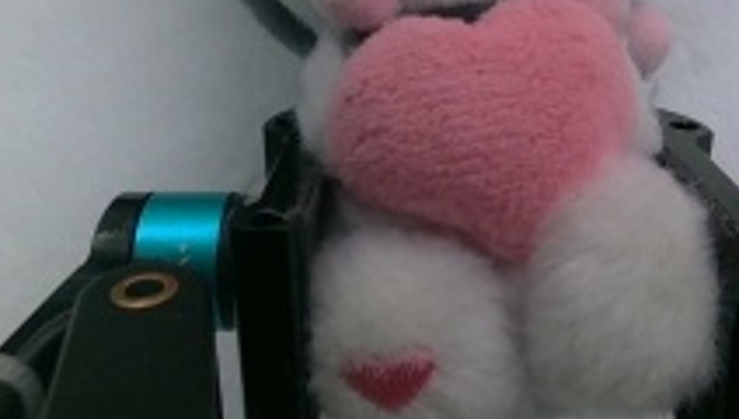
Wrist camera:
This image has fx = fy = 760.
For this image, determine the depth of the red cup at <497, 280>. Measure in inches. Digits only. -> can't see any red cup
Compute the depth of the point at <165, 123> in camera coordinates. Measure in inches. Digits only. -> 5.6
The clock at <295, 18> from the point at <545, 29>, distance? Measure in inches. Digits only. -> no clock in this image
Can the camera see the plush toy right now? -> yep
